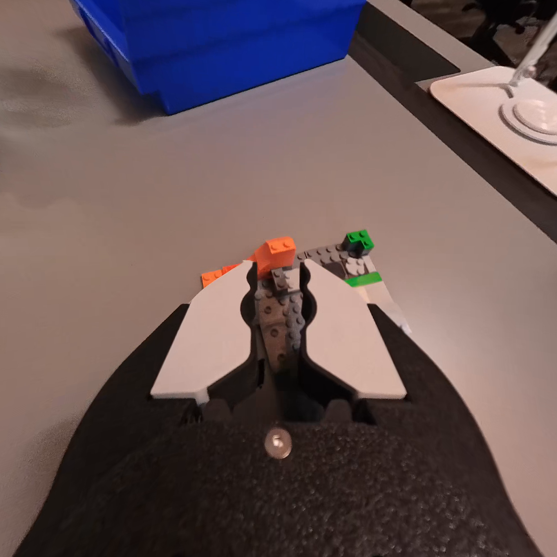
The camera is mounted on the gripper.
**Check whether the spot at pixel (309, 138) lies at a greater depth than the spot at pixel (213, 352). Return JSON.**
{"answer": true}

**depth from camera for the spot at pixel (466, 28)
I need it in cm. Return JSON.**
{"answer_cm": 212.6}

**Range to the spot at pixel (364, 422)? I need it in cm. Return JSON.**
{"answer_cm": 6.3}

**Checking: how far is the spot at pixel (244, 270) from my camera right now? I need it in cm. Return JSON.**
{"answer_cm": 11.5}

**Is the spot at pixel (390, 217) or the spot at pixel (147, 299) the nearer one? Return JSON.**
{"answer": "spot at pixel (147, 299)"}

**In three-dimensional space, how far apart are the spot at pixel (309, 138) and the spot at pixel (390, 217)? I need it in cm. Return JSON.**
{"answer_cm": 12.3}

